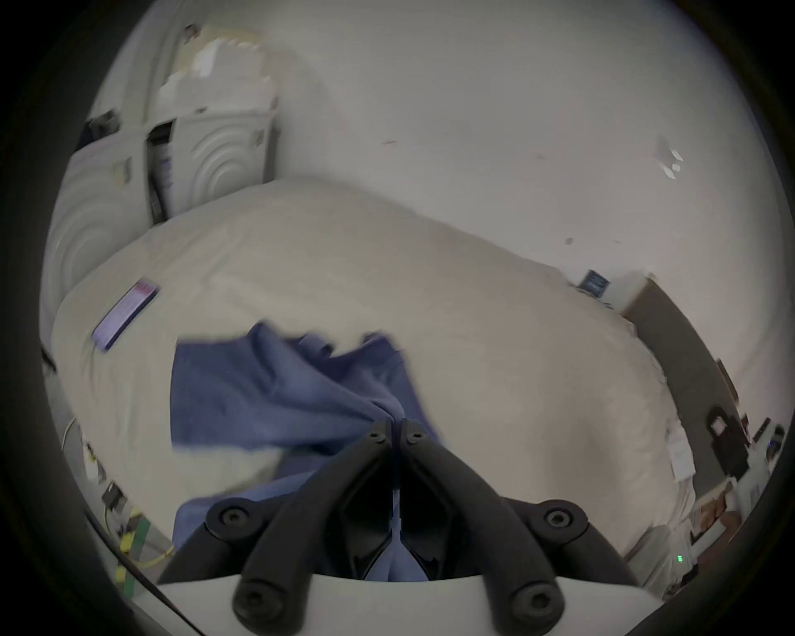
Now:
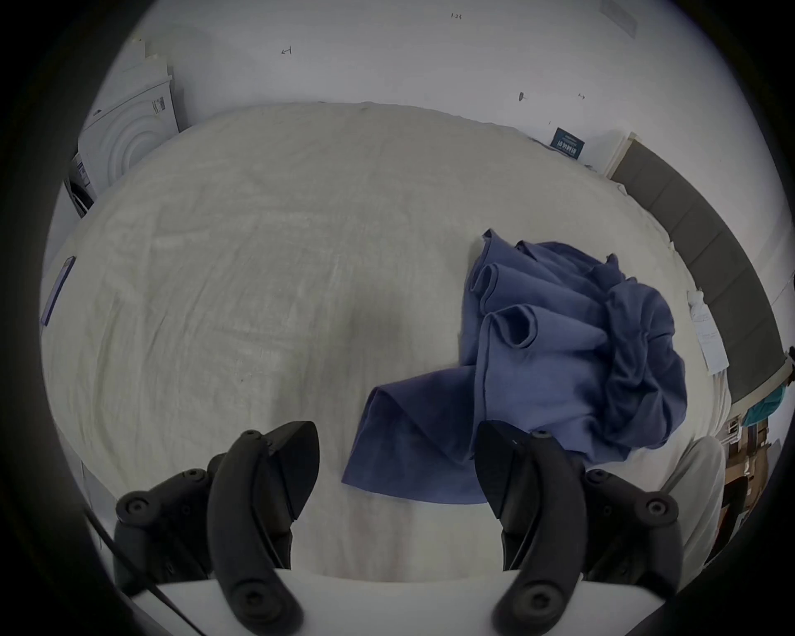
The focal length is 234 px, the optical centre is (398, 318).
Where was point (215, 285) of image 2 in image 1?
hidden
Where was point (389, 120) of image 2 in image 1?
[477, 269]
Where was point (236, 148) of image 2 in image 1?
[367, 267]
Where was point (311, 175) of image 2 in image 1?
[455, 348]
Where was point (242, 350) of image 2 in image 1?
hidden
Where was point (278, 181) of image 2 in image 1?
[433, 347]
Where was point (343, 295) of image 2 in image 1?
[494, 455]
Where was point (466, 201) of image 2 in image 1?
[540, 384]
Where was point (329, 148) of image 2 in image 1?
[455, 312]
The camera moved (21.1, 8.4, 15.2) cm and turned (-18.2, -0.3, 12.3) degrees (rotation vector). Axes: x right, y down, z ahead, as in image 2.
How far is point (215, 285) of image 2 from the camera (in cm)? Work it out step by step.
Match in image 1: hidden, so can't triangulate
Depth: about 16.1 cm
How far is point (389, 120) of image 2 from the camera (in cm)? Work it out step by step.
Match in image 1: (477, 269)
Lens distortion: too large to triangulate
Depth: about 44.5 cm
